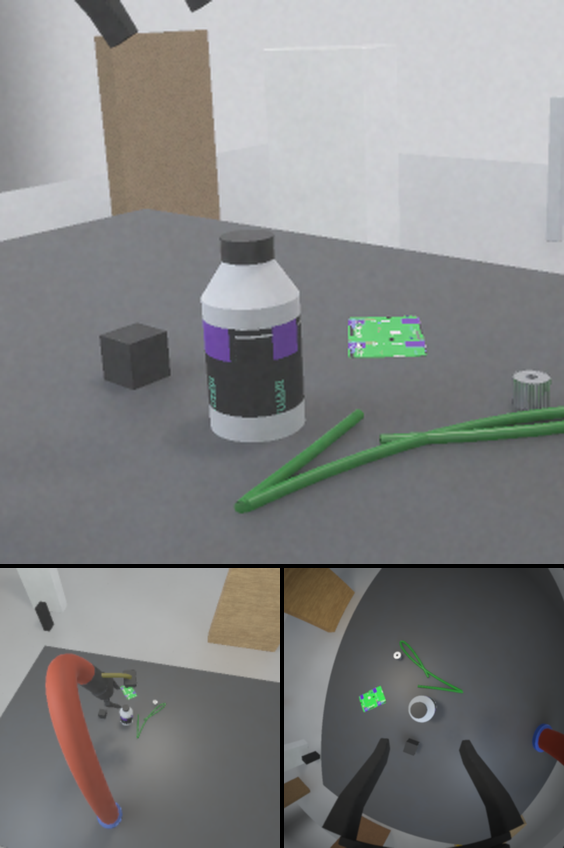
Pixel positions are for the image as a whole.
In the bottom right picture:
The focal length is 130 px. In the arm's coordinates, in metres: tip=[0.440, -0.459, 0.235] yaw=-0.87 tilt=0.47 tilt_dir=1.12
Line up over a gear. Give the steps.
Gear: at (397, 656)
Where the gripper would land: (436, 715)
Gap right in the image ≈ -0.106 m
Gap up in the image ≈ 0.158 m
Image right, in the arm's axes = (cos(yaw), sin(yaw)) = (cos(-0.87), sin(-0.87)) = (0.645, -0.764)
Image up, in the arm's axes = (-sin(yaw), cos(yaw)) = (0.764, 0.645)
Move = gap right × image right + gap up × image up = -0.106 × (0.645, -0.764) + 0.158 × (0.764, 0.645) = (0.052, 0.183) m
Goal = tip + move = (0.440, -0.459) + (0.052, 0.183) = (0.492, -0.276) m
Distance to move = √(0.052² + 0.183²) = 0.190 m
Lined up before moving (within 0.02 m)? 0.190 ≥ 0.02, so no
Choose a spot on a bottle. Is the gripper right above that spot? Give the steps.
Bottle: at (422, 708)
Where the gripper would land: (436, 715)
Gap right in the image ≈ -0.023 m
Gap up in the image ≈ 0.025 m
Image right, in the arm's axes = (cos(yaw), sin(yaw)) = (cos(-0.87), sin(-0.87)) = (0.645, -0.764)
Image up, in the arm's axes = (-sin(yaw), cos(yaw)) = (0.764, 0.645)
Move = gap right × image right + gap up × image up = -0.023 × (0.645, -0.764) + 0.025 × (0.764, 0.645) = (0.004, 0.034) m
Goal = tip + move = (0.440, -0.459) + (0.004, 0.034) = (0.444, -0.425) m
Distance to move = √(0.004² + 0.034²) = 0.034 m
Lined up (within 0.02 m)? 0.034 ≥ 0.02, so no
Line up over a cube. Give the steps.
Cube: at (411, 746)
Where the gripper would land: (436, 715)
Gap right in the image ≈ -0.059 m
Gap up in the image ≈ -0.081 m
Image right, in the arm's axes = (cos(yaw), sin(yaw)) = (cos(-0.87), sin(-0.87)) = (0.645, -0.764)
Image up, in the arm's axes = (-sin(yaw), cos(yaw)) = (0.764, 0.645)
Move = gap right × image right + gap up × image up = -0.059 × (0.645, -0.764) + (-0.081) × (0.764, 0.645) = (-0.100, -0.007) m
Goal = tip + move = (0.440, -0.459) + (-0.100, -0.007) = (0.340, -0.466) m
Distance to move = √((-0.100)² + (-0.007)²) = 0.100 m
Lined up before moving (within 0.02 m)? 0.100 ≥ 0.02, so no
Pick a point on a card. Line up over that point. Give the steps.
Card: at (372, 698)
Where the gripper would land: (436, 715)
Gap right in the image ≈ -0.191 m
Gap up in the image ≈ 0.040 m
Image right, in the arm's axes = (cos(yaw), sin(yaw)) = (cos(-0.87), sin(-0.87)) = (0.645, -0.764)
Image up, in the arm's axes = (-sin(yaw), cos(yaw)) = (0.764, 0.645)
Move = gap right × image right + gap up × image up = -0.191 × (0.645, -0.764) + 0.040 × (0.764, 0.645) = (-0.093, 0.172) m
Goal = tip + move = (0.440, -0.459) + (-0.093, 0.172) = (0.347, -0.287) m
Distance to move = √((-0.093)² + 0.172²) = 0.196 m
Lined up before moving (within 0.02 m)? 0.196 ≥ 0.02, so no
